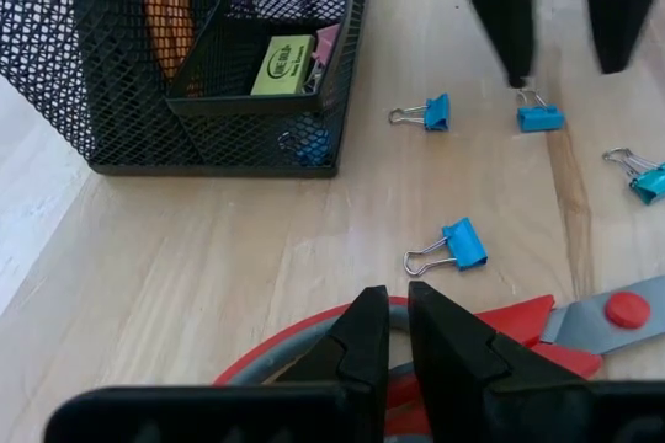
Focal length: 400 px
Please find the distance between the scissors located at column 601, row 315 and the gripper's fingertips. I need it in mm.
Distance is 60 mm.

